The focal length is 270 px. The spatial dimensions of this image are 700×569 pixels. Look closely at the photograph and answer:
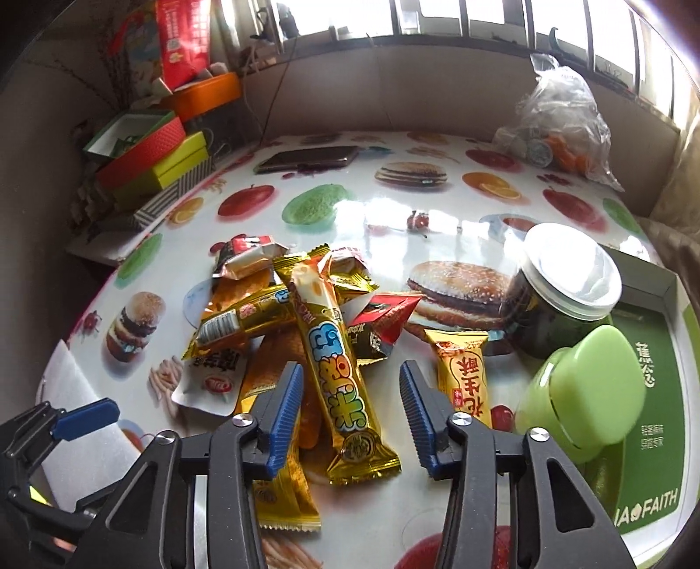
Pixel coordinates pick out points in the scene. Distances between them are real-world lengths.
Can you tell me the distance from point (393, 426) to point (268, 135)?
26.57 inches

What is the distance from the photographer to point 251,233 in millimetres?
274

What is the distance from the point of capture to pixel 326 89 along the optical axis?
46.3 cm

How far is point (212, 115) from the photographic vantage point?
0.461 m

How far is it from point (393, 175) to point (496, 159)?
0.616 feet

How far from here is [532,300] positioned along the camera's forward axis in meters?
0.131

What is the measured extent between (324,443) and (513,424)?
0.105 metres

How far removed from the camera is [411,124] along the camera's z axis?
47.3 cm

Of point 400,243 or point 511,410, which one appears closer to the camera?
point 511,410

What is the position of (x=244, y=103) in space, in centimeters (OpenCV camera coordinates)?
(-26.1, -48.7, 50.7)

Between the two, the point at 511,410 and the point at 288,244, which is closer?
the point at 511,410

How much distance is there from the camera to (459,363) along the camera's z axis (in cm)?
12.8

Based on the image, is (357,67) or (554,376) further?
(357,67)

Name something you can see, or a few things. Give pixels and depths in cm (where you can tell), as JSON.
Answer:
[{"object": "green jar", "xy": [586, 394]}, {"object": "small yellow packet", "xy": [463, 376], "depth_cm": 12.3}, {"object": "phone", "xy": [306, 159], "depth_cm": 38.0}, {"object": "plastic bag", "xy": [560, 127]}, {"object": "open green box", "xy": [652, 394]}, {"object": "long golden bar", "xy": [329, 378], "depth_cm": 12.5}]

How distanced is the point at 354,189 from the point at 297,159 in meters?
0.158

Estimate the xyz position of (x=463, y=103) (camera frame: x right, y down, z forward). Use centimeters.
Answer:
(22.9, -38.7, 39.8)

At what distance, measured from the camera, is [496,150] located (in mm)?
366

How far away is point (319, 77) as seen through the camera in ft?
1.459
